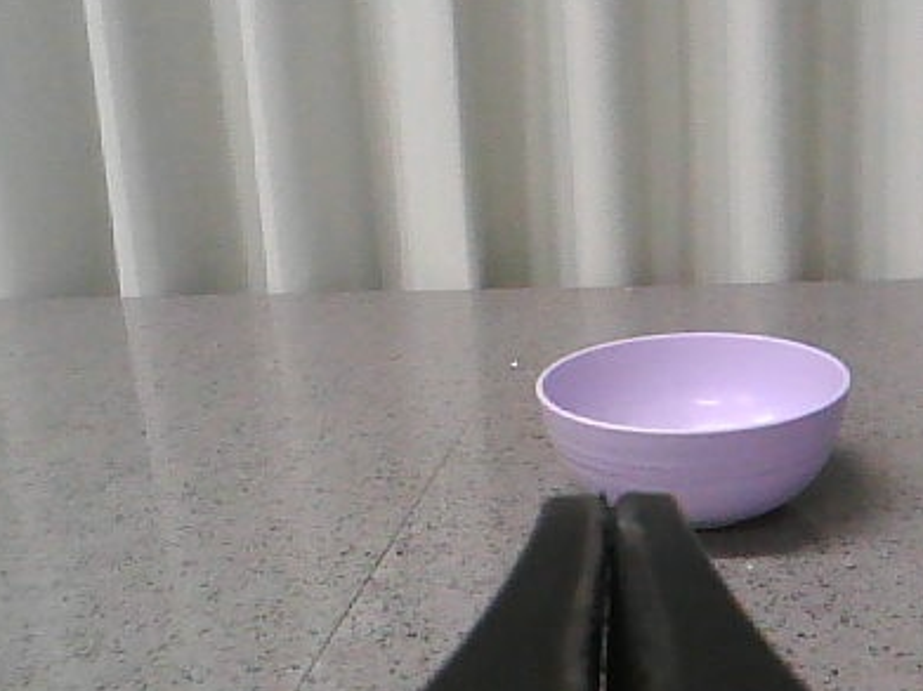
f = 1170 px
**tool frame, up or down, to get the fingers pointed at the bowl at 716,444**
Move down.

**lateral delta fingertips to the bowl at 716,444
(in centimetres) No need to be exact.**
Should be 4 centimetres to the right.

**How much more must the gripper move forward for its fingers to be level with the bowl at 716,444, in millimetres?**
Approximately 283 millimetres.

